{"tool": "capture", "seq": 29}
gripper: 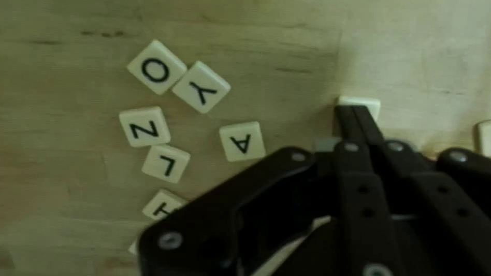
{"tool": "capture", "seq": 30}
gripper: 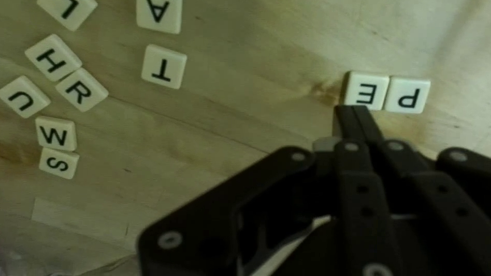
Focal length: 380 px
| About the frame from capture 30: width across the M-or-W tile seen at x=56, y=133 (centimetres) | 2.0 |
